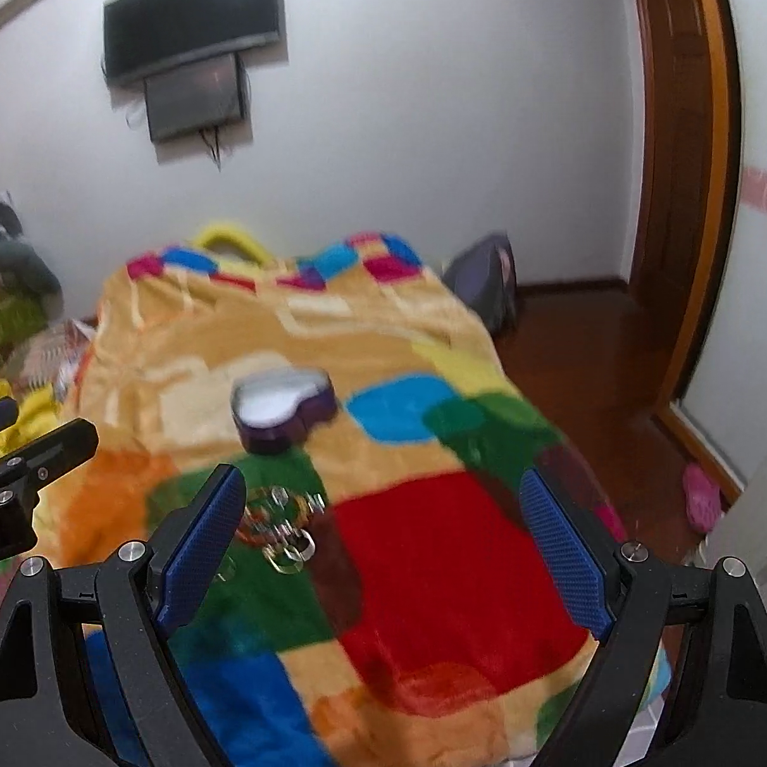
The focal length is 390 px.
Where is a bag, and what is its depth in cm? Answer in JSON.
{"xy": [480, 276], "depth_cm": 147.6}
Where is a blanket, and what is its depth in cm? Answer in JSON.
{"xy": [424, 642], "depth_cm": 17.8}
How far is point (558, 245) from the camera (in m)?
1.740
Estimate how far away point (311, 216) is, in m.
1.493
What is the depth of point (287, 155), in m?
1.339
